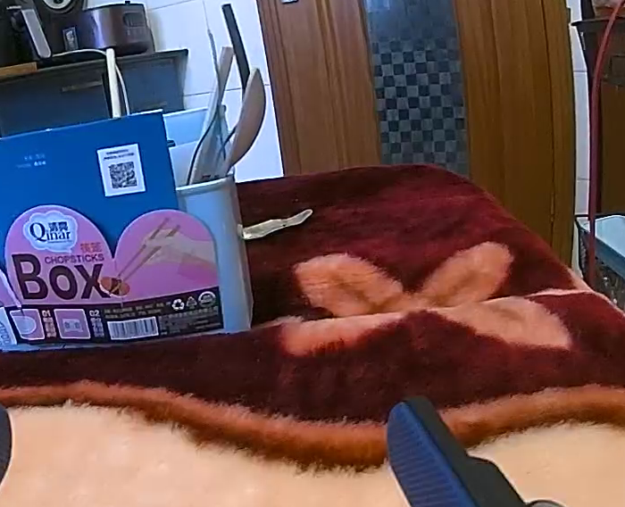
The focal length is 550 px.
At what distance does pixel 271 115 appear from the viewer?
1.587 m

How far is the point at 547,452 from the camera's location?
0.564 ft

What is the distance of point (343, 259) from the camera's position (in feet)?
1.157

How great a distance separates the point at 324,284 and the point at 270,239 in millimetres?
81

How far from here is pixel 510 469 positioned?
0.549 feet

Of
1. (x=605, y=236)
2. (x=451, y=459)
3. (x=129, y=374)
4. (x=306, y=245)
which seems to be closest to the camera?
(x=451, y=459)

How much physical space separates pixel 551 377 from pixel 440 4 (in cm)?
136.4

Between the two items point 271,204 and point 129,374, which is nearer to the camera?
point 129,374

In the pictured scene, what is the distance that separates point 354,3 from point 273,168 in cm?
55.4

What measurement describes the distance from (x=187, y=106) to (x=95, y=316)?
1.489 m

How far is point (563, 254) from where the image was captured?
4.901 ft

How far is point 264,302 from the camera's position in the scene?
1.099ft

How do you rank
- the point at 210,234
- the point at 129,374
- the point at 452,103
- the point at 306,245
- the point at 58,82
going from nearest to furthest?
the point at 129,374
the point at 210,234
the point at 306,245
the point at 58,82
the point at 452,103

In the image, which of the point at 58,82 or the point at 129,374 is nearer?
the point at 129,374

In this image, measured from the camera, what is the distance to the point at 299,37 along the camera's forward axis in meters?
1.457

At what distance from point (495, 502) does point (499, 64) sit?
1478mm

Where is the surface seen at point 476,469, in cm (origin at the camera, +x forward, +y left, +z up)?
(9.1, -3.1, -3.8)

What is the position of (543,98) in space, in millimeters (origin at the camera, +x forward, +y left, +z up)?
(1364, -646, 410)

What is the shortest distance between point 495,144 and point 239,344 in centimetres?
134.9

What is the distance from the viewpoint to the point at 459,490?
86mm

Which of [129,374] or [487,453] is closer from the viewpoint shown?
[487,453]

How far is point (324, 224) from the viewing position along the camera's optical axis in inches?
16.66

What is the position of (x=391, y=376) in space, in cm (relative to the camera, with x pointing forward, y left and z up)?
(22.8, -3.5, -5.1)
